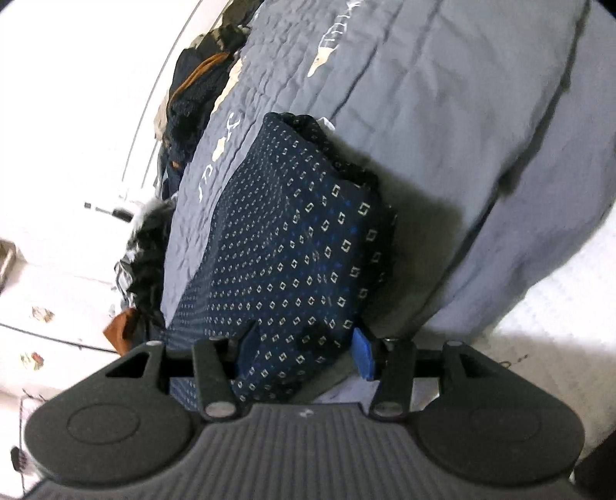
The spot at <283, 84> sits 14.5 in from the camera.
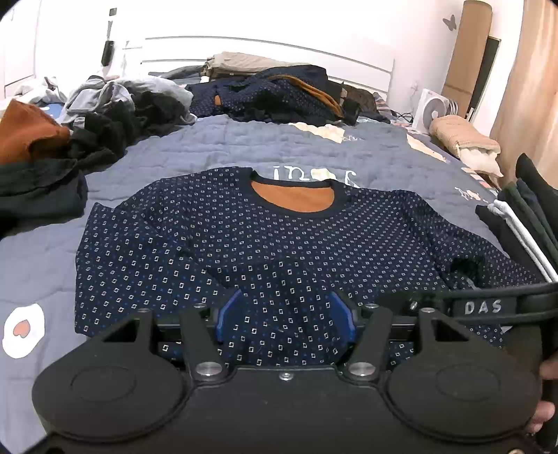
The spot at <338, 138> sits 31.6 in from the camera.
